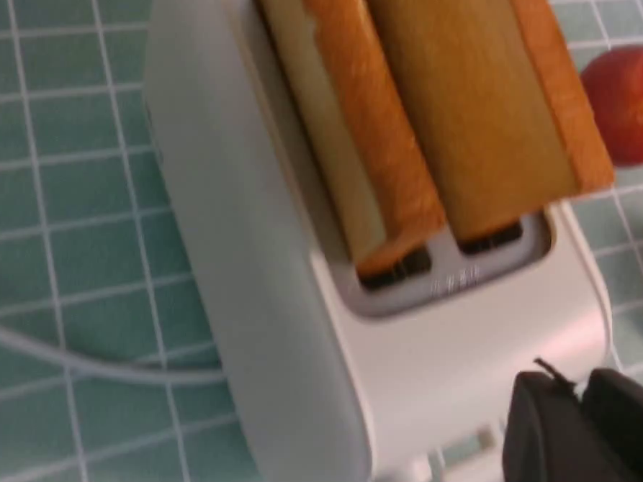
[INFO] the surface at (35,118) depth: 35.9 cm
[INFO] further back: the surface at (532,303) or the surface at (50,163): The surface at (50,163)
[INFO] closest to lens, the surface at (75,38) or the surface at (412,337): The surface at (412,337)
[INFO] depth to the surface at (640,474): 9.2 cm
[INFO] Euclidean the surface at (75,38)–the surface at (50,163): 8.0 cm
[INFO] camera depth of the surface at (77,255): 34.2 cm
